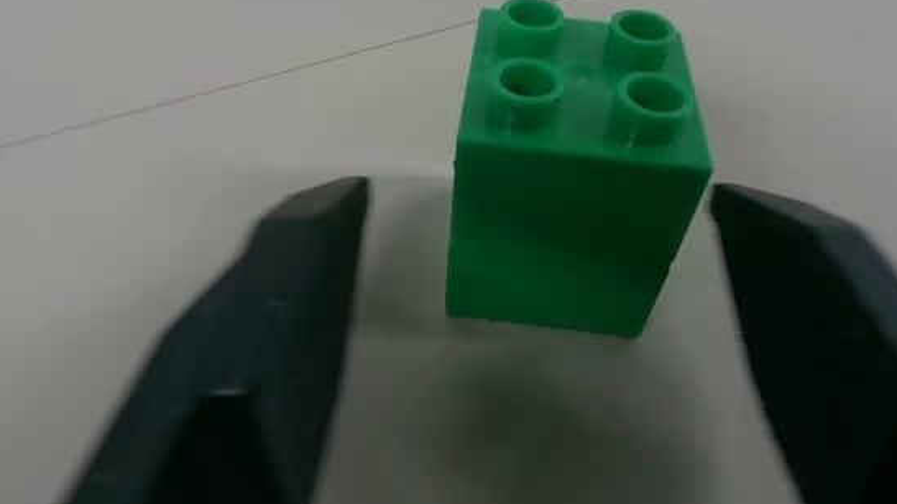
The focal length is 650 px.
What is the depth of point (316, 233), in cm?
7.8
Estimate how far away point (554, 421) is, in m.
0.095
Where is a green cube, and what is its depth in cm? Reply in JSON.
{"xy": [584, 168], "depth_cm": 8.4}
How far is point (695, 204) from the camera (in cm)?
8.6
